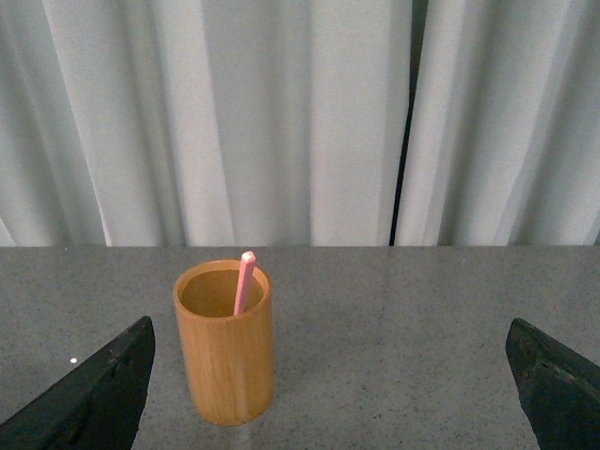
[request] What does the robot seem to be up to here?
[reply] Possibly putting a stick into, or taking it out of, a container
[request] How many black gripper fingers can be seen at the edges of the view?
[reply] There are two black gripper fingers.
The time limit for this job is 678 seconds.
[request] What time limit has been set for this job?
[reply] The time limit is 678 seconds.
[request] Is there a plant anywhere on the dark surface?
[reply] No, there isn't
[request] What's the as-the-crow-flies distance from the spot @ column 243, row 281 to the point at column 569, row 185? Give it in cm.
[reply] Best guess: 58.6 centimeters.
